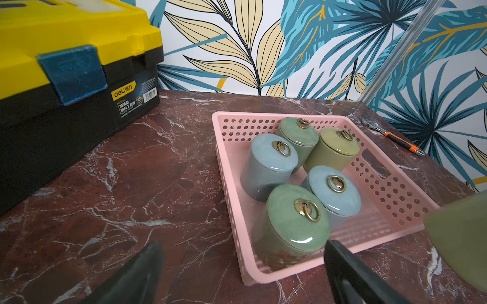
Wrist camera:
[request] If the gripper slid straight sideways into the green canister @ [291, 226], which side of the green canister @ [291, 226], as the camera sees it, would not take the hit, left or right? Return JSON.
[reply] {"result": "right"}
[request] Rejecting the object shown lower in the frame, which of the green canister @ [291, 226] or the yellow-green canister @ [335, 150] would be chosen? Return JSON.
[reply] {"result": "the yellow-green canister"}
